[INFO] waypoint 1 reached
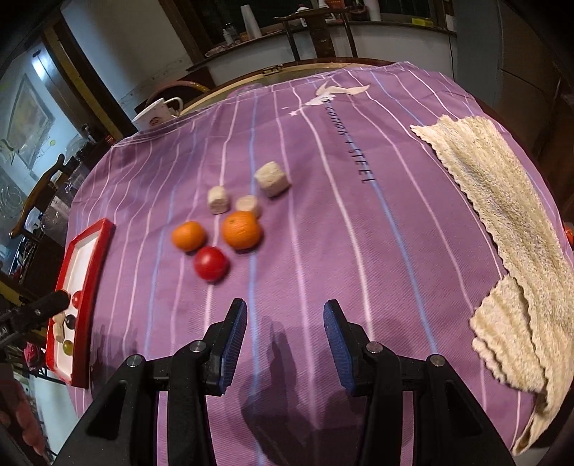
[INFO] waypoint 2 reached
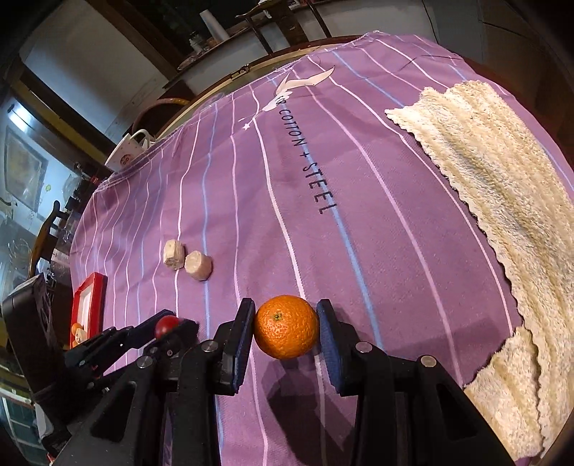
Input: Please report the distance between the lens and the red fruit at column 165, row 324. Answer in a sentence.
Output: The red fruit at column 165, row 324 is at a depth of 164 millimeters.
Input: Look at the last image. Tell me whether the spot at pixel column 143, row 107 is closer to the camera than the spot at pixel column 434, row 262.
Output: no
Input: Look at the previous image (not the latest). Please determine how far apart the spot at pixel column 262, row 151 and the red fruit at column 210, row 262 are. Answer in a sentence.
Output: The distance of the spot at pixel column 262, row 151 from the red fruit at column 210, row 262 is about 175 millimeters.
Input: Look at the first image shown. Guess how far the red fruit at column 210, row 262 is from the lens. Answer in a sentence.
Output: The picture puts the red fruit at column 210, row 262 at a depth of 184 millimeters.
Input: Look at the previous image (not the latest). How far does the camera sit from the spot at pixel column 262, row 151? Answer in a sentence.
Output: The spot at pixel column 262, row 151 lies at roughly 277 millimeters from the camera.
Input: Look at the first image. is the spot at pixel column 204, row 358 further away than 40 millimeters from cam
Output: yes
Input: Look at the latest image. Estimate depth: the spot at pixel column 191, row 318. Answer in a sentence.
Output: The estimated depth of the spot at pixel column 191, row 318 from the camera is 185 millimeters.
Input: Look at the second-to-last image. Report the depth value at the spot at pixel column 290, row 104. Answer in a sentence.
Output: The spot at pixel column 290, row 104 sits 346 millimeters from the camera.
